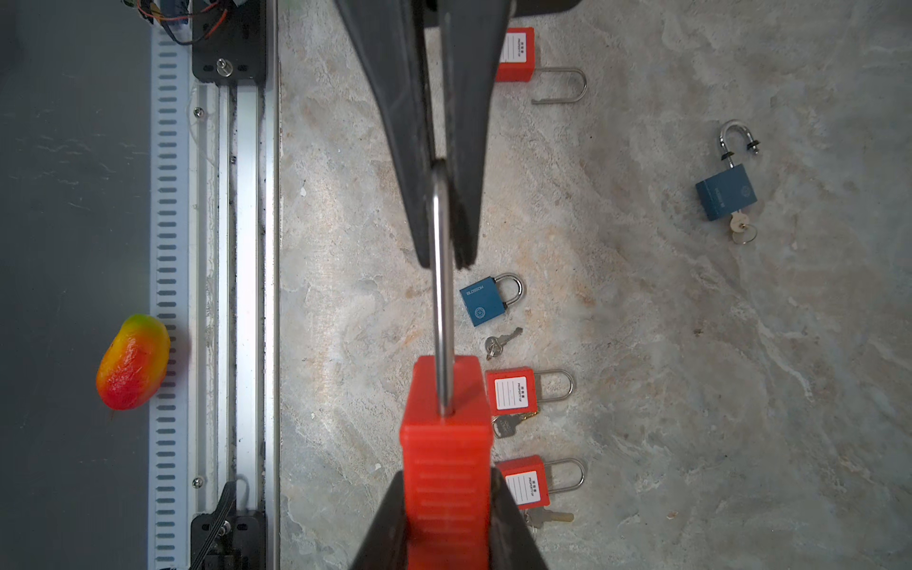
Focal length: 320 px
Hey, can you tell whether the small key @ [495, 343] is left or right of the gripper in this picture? right
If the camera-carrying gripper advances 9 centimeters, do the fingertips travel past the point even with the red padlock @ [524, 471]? No.
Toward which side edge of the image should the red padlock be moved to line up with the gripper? left
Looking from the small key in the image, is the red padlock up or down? down
